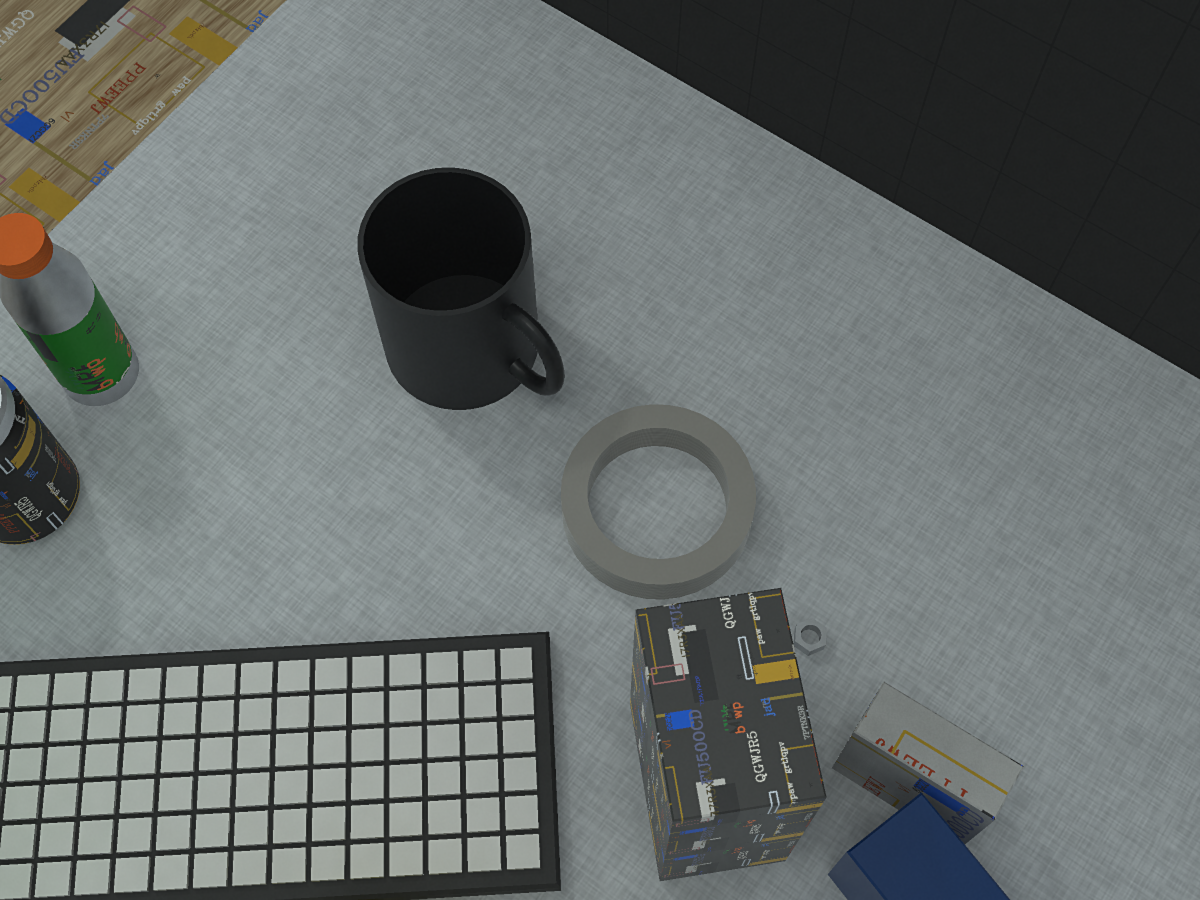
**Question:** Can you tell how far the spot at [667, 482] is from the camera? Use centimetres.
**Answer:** Roughly 84.4 cm.

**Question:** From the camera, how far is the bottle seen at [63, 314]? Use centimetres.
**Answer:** Roughly 77.7 cm.

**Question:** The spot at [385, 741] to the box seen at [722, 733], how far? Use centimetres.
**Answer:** Roughly 21.5 cm.

